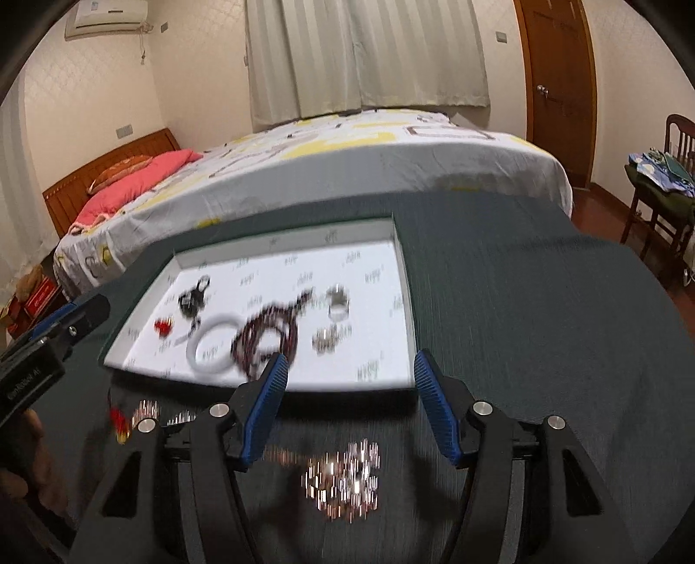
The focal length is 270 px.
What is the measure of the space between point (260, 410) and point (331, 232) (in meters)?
0.255

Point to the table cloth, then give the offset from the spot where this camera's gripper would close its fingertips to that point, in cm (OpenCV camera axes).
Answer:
(543, 313), offset (17.2, -1.7, 6.5)

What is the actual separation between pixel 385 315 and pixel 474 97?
190.7 cm

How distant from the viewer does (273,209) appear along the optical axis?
1.667 feet

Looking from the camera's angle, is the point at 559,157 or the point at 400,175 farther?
the point at 559,157

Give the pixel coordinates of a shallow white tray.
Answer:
(402, 278)

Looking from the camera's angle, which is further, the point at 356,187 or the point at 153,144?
the point at 153,144

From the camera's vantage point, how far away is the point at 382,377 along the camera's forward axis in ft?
0.594

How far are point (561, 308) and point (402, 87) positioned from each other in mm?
1751

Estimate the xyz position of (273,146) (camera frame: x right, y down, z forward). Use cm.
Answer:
(-26.4, -48.8, 77.9)

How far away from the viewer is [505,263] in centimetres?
25.2

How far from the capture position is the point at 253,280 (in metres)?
0.296

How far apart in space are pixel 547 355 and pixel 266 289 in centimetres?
27.7

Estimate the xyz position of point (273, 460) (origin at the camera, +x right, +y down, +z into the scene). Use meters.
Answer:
(-0.051, 0.112, 0.144)

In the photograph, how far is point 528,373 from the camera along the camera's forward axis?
0.158 metres

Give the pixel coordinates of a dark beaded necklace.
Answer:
(269,334)

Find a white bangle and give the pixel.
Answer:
[213, 343]

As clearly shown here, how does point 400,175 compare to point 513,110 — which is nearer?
point 400,175

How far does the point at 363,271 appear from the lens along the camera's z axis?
275mm

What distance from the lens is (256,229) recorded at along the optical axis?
0.446 m

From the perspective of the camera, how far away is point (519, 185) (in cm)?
44.1
